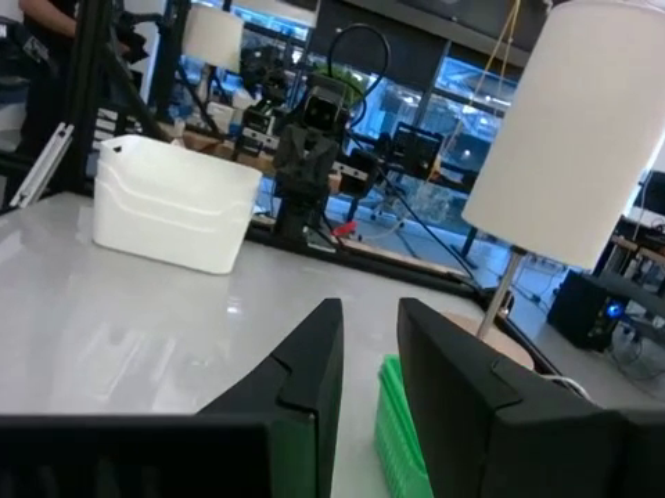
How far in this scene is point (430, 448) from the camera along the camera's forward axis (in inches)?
3.33

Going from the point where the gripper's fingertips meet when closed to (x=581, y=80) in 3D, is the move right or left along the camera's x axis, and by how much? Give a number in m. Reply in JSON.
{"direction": "right", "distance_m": 0.233}

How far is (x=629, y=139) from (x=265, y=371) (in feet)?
1.61

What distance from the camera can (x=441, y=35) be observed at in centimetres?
446.8

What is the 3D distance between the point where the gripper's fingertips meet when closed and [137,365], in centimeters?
32.6

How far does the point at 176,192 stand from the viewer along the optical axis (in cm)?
55.6

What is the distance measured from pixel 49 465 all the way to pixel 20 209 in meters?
0.69

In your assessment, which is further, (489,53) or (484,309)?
(489,53)

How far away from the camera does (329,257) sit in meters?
0.79

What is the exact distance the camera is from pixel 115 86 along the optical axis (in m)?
0.72

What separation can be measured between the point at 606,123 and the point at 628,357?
146.15 inches

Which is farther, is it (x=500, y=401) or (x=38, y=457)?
(x=500, y=401)

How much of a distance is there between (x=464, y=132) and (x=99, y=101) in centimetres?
446.8

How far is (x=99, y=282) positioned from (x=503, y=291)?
45.8cm

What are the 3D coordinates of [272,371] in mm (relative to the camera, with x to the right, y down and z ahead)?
(-9, 19, 69)

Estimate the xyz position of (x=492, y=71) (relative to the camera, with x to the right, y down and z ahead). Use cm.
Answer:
(165.4, -183.8, 462.1)

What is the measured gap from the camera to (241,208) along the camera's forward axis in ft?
1.91

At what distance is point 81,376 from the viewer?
34.0 centimetres

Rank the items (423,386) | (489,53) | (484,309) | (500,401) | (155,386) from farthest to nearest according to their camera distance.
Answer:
(489,53), (484,309), (155,386), (423,386), (500,401)

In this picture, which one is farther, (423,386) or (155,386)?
(155,386)

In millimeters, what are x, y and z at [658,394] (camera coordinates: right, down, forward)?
(2197, 984, 2985)

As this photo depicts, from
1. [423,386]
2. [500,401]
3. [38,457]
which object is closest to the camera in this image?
[38,457]

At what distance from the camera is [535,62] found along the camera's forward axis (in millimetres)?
481

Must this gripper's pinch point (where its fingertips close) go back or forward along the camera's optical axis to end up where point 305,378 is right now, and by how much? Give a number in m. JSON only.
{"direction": "back", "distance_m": 0.042}

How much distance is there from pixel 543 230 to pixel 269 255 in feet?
1.35

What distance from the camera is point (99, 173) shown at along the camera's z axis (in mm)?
545

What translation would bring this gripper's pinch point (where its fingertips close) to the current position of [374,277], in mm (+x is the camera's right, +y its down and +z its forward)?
(61, 31, 670)
